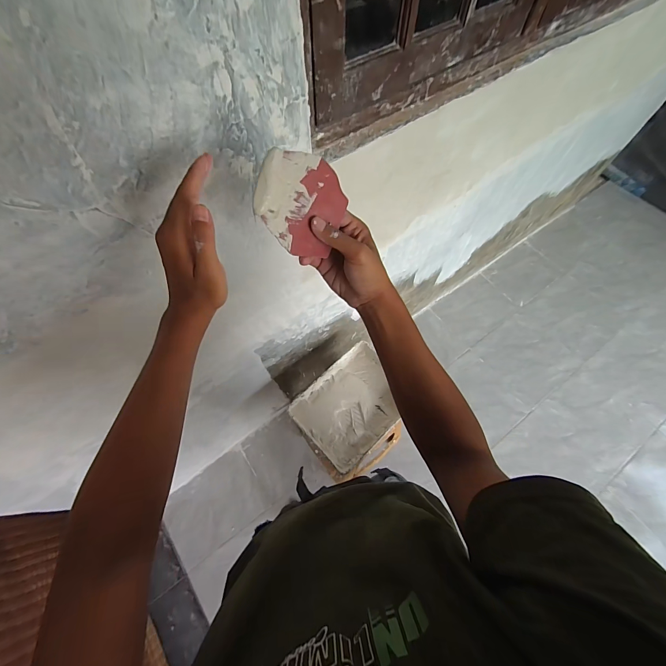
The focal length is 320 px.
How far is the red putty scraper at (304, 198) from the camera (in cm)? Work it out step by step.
Edge pixels: (300, 151), (300, 257)
Real span ≈ 10.9 cm
Span in the image = 257 - 151 = 106 px
Distance = focal length × real span / span in the image = 320 × 10.9 / 106 = 32.9 cm
